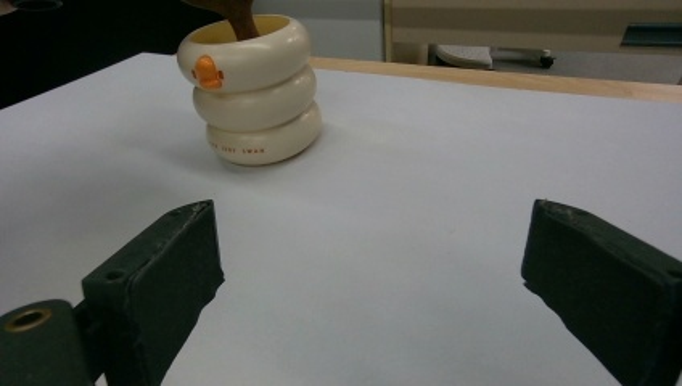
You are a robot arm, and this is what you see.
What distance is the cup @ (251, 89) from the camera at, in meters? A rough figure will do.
Maybe 0.25 meters.
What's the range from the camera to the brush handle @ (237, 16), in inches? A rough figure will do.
Its depth is about 10 inches.
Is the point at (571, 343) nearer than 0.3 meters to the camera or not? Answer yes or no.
yes
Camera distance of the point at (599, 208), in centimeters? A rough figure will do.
22 centimeters, roughly.
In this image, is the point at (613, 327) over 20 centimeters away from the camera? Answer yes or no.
no
